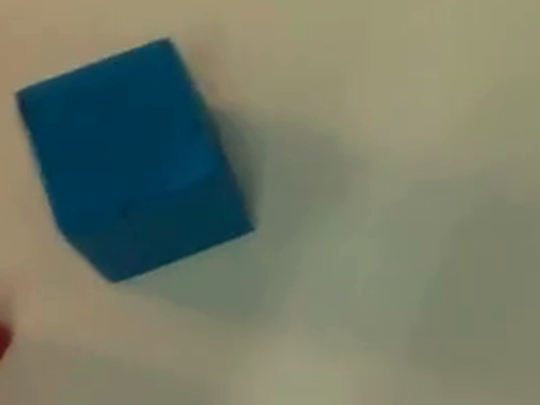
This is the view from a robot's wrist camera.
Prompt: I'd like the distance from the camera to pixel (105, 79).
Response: approximately 386 mm

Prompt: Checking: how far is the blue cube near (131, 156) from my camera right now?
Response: approximately 375 mm

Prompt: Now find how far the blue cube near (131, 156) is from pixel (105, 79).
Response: approximately 27 mm

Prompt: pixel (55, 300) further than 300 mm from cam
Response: yes

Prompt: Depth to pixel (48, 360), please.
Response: approximately 409 mm

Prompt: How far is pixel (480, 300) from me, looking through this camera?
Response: approximately 394 mm

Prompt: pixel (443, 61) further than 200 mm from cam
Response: yes

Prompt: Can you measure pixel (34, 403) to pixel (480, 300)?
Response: approximately 144 mm

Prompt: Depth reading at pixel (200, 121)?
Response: approximately 377 mm

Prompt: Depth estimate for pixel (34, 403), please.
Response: approximately 404 mm

